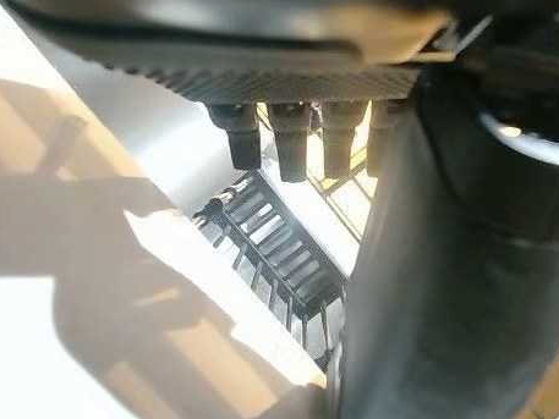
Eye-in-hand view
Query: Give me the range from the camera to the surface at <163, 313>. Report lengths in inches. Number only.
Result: 4.2
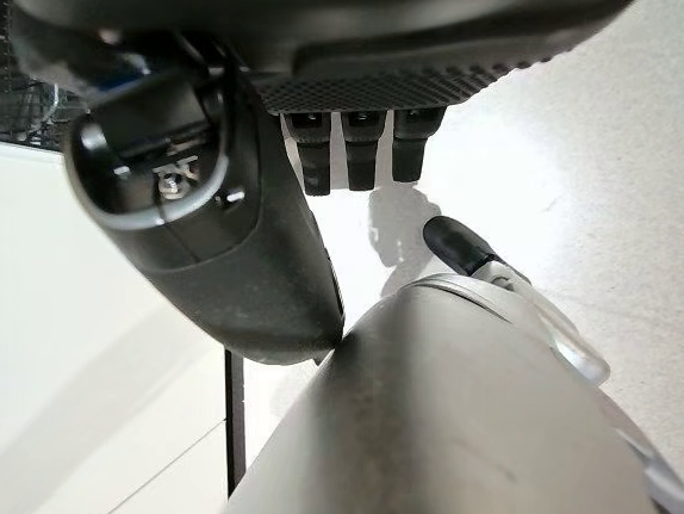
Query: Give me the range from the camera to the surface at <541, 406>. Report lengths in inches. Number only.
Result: 3.6
